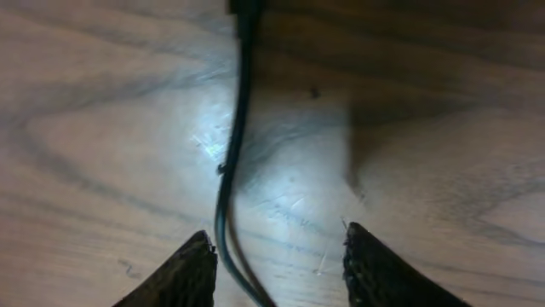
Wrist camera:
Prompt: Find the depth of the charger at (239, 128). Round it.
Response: approx. 10 centimeters

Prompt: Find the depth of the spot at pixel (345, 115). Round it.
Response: approx. 10 centimeters

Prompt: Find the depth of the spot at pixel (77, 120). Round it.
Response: approx. 11 centimeters

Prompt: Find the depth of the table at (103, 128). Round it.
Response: approx. 11 centimeters

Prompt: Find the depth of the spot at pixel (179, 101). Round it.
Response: approx. 10 centimeters

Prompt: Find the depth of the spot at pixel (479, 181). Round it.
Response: approx. 10 centimeters

